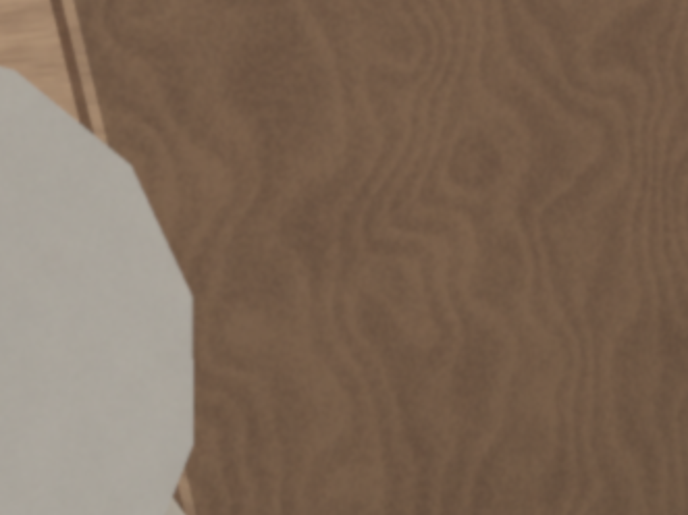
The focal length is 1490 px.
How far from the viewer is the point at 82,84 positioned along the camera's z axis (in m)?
0.437

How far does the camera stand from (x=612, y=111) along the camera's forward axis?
1.757 feet

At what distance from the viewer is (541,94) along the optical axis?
0.518m

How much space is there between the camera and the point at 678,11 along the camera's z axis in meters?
0.549

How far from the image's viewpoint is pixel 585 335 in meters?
0.537
